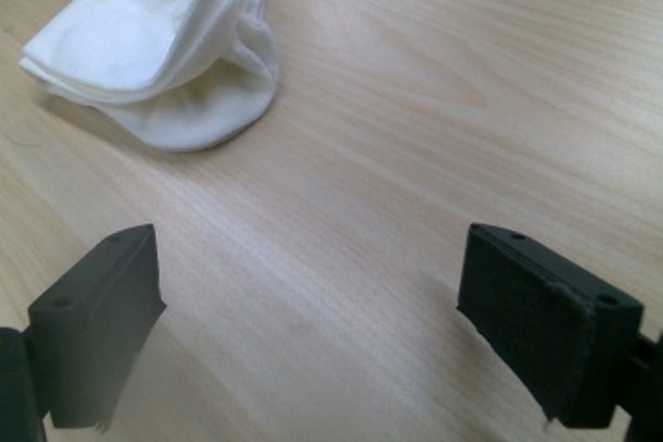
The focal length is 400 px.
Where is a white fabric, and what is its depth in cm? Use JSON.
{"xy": [165, 61], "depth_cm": 12.7}
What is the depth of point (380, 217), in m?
0.126
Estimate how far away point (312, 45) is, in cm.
17.2
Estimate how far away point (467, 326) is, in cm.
10.7
